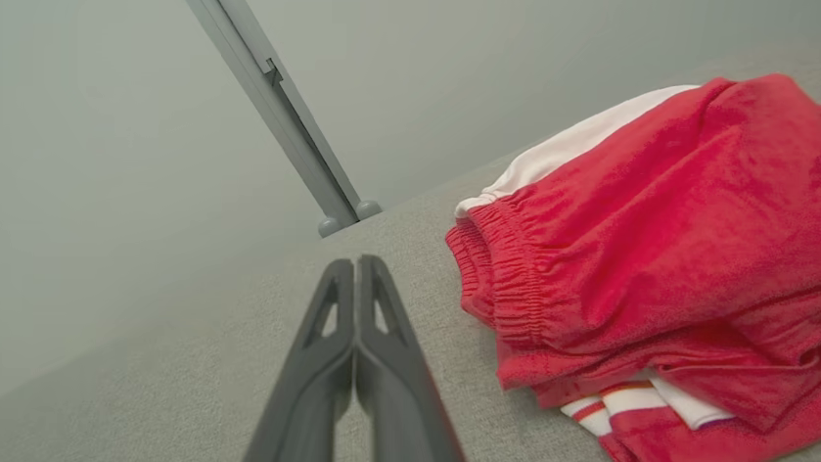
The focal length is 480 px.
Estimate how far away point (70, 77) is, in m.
0.700
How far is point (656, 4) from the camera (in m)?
0.640
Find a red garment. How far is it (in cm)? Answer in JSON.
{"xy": [701, 257], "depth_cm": 16.3}
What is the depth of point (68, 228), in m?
0.826
